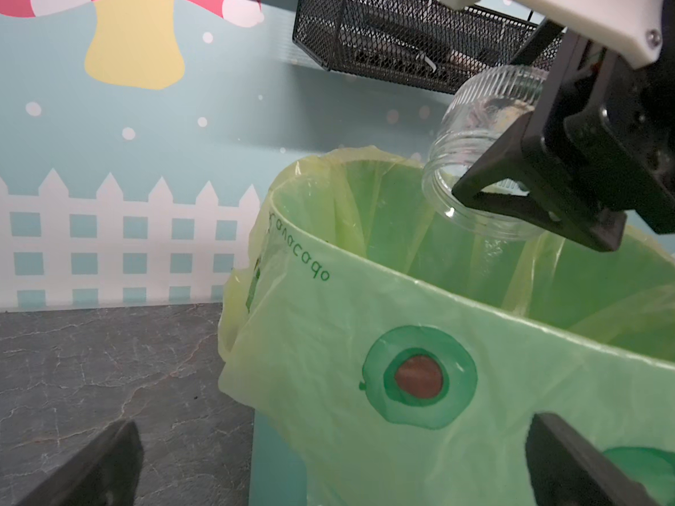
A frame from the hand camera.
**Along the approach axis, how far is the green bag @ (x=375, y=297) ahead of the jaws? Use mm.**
52 mm

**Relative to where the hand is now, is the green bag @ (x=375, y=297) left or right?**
right

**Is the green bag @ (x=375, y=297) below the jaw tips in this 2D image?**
no

